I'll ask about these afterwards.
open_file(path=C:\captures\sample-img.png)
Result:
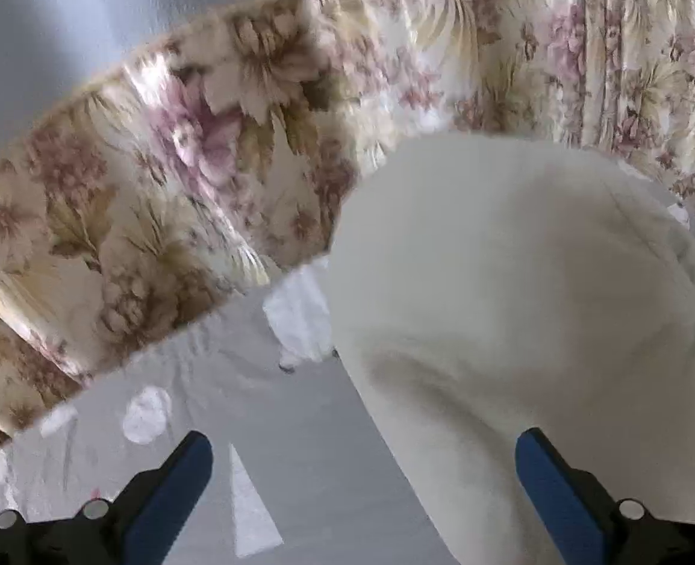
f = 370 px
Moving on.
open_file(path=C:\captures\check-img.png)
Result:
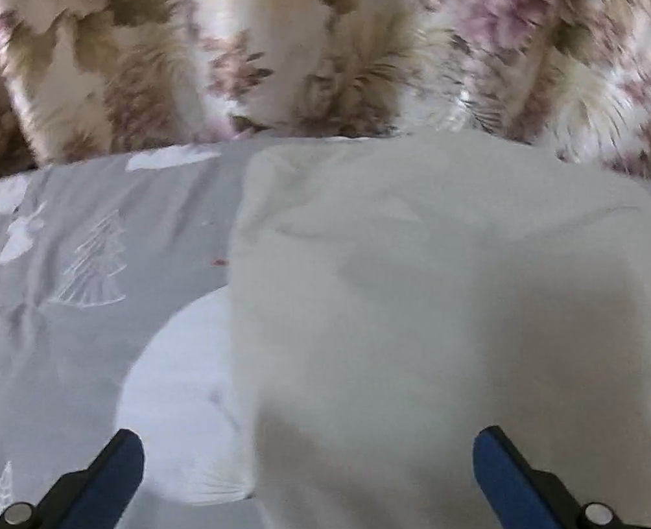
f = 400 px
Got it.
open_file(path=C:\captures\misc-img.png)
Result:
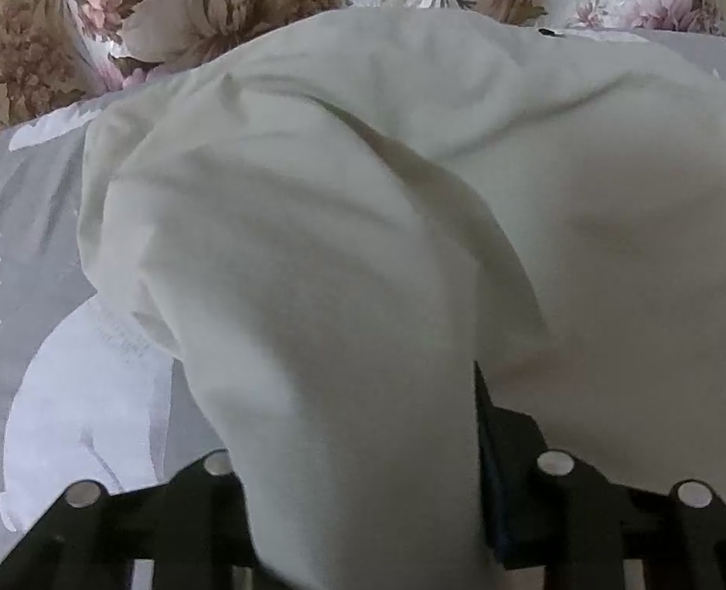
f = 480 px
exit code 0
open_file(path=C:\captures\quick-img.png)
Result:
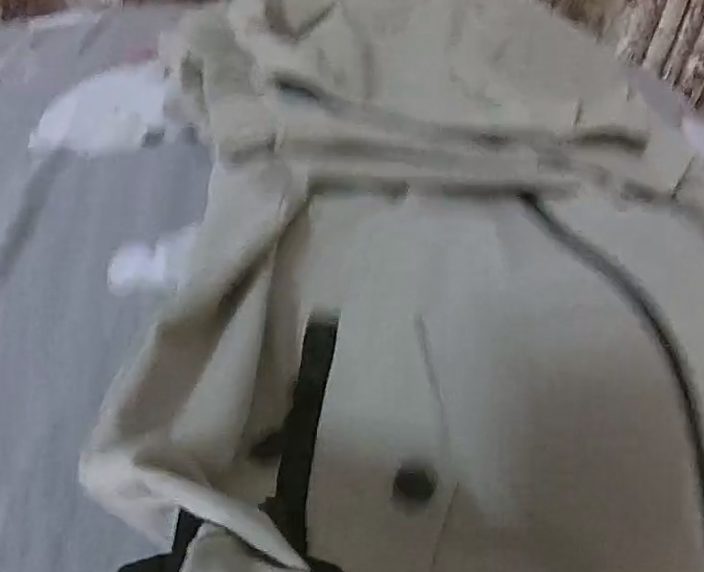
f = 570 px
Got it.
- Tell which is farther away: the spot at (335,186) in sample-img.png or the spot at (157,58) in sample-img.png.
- the spot at (335,186) in sample-img.png
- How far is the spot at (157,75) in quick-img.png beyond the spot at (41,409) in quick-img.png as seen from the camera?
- The spot at (157,75) in quick-img.png sits 0.181 meters further back.
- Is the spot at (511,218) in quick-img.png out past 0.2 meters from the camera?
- yes
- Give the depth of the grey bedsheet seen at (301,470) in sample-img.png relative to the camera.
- The camera is 0.222 meters from the grey bedsheet seen at (301,470) in sample-img.png.
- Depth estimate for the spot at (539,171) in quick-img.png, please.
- Estimated at 0.315 meters.
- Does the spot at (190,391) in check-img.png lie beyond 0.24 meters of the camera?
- no
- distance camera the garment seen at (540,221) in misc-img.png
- I'd estimate 0.146 meters.
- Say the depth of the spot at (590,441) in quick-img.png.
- The camera is 0.207 meters from the spot at (590,441) in quick-img.png.
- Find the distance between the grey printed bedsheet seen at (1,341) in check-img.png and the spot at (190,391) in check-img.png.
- Roughly 0.134 meters in a straight line.
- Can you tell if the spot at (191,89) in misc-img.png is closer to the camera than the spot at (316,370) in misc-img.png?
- no
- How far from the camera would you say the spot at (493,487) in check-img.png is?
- Roughly 0.087 meters.
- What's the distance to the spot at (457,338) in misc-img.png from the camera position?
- Somewhere near 0.095 meters.
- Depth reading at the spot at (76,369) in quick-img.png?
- I'd estimate 0.202 meters.
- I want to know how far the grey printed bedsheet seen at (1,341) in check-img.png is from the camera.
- Depth: 0.182 meters.
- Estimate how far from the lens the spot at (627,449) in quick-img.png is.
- Approximately 0.206 meters.
